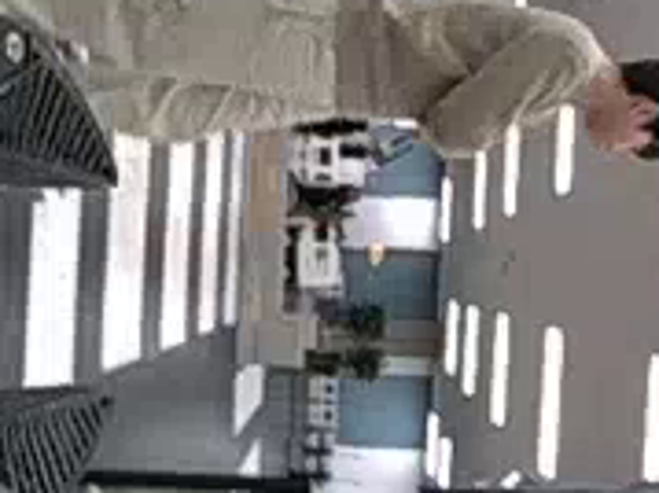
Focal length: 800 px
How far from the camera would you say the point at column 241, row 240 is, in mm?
6358 millimeters
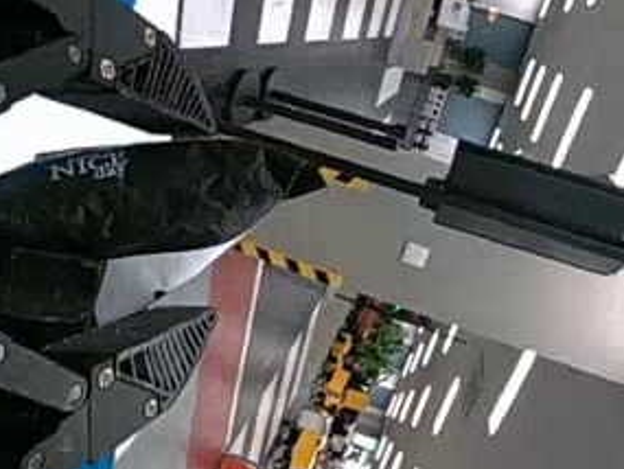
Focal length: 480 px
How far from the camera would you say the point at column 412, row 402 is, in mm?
8163 millimeters
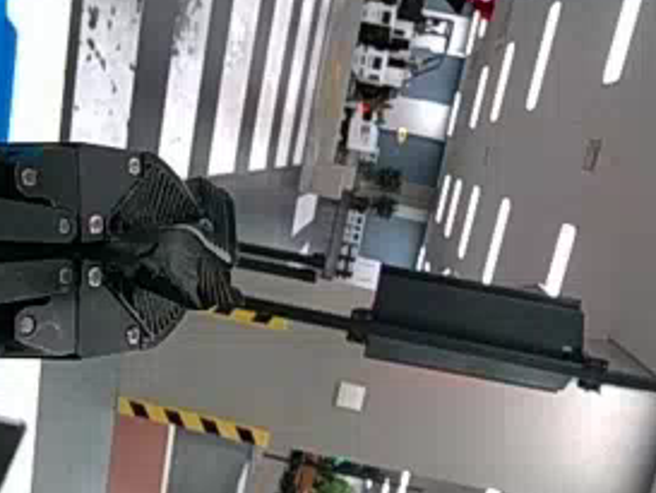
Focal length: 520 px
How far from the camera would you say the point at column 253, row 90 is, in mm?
3754 millimeters
